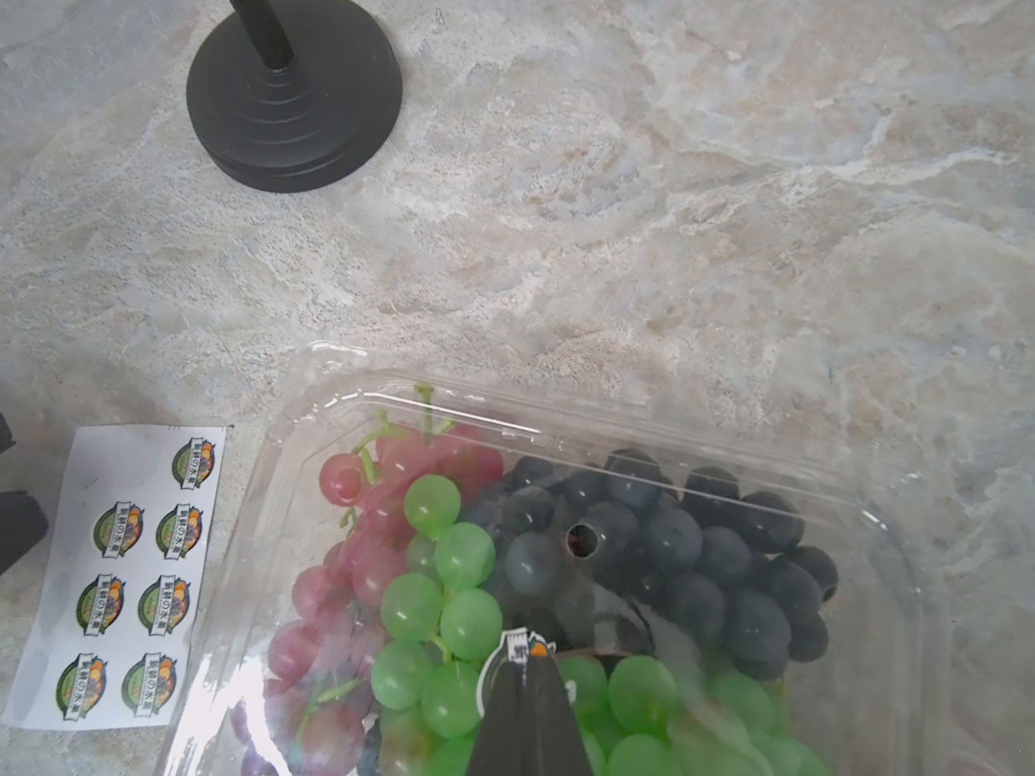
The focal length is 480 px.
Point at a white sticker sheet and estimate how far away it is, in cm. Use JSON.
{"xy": [79, 621], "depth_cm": 21.2}
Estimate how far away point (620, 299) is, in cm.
23.8
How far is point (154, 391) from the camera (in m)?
0.237
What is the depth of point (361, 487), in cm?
17.3
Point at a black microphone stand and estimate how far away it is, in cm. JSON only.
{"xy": [293, 91], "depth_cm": 25.3}
